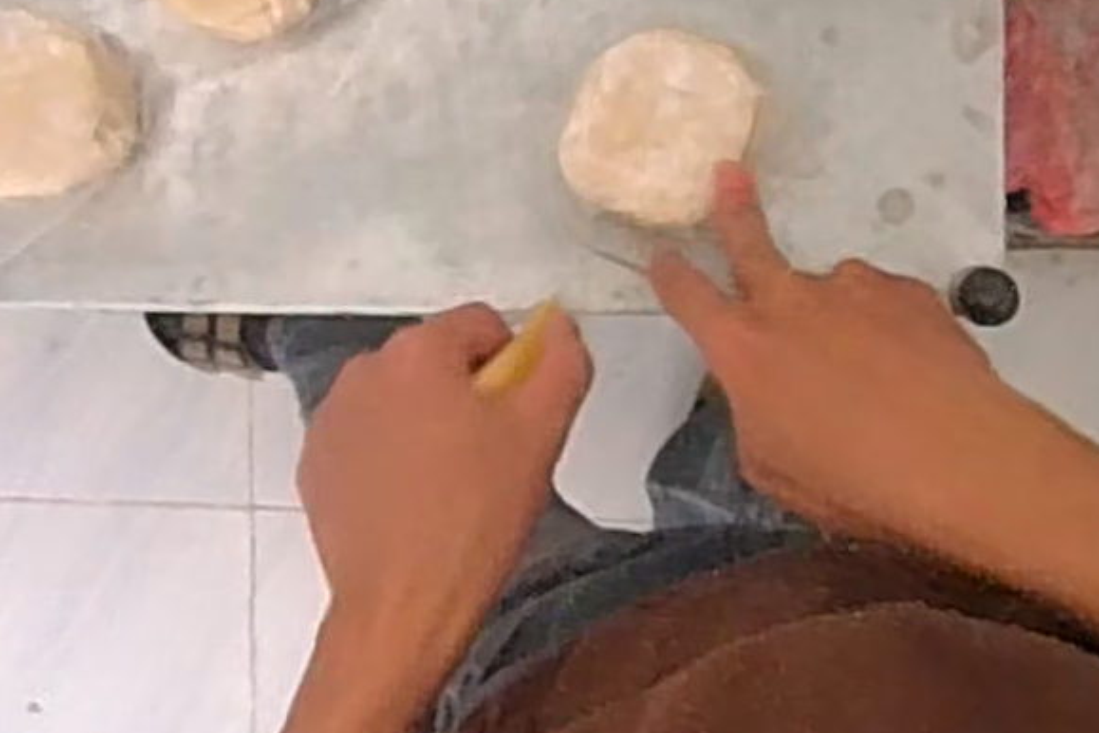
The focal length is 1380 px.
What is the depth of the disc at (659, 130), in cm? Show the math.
Opposite edges: (697, 35), (626, 222)
Actual span ~ 8.3 cm
Apparent span = sqrt((697 - 626)**2 + (222 - 35)**2) = 200 px
Distance = focal length * actual span / apparent span = 1380 * 8.3 / 200 = 57.3 cm
